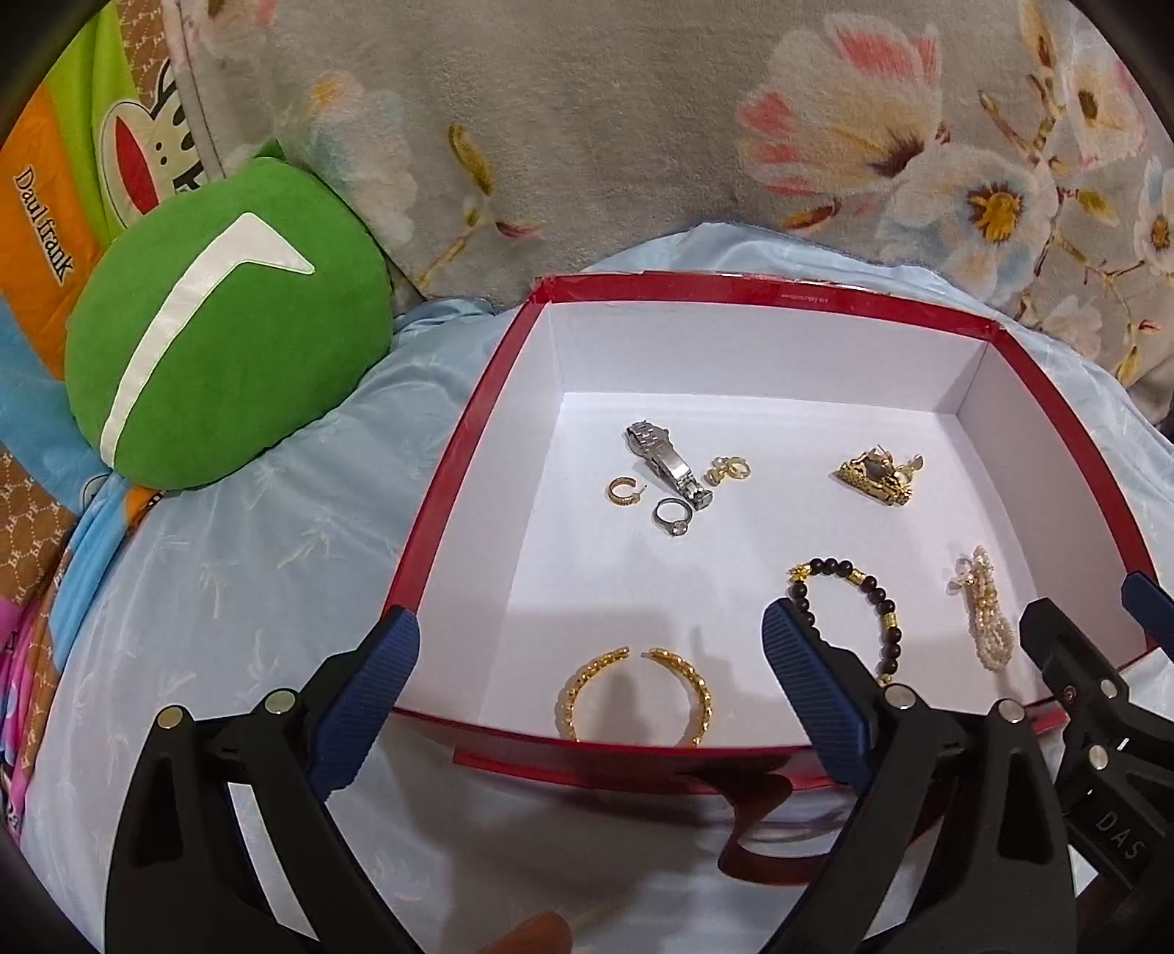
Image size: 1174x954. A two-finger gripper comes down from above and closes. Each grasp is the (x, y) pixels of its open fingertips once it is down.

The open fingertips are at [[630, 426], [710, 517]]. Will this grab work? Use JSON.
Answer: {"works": false, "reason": "blocked"}

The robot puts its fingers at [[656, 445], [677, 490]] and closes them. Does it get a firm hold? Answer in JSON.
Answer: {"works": false, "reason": "too_narrow"}

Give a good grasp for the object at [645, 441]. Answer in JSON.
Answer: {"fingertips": [[636, 477], [694, 456]]}

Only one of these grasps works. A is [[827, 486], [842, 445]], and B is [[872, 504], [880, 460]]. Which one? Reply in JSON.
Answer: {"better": "B", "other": "slips"}

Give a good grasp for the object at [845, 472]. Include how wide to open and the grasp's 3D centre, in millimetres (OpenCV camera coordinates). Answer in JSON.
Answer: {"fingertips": [[861, 512], [878, 451]], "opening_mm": 60, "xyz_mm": [172, 2, 235]}

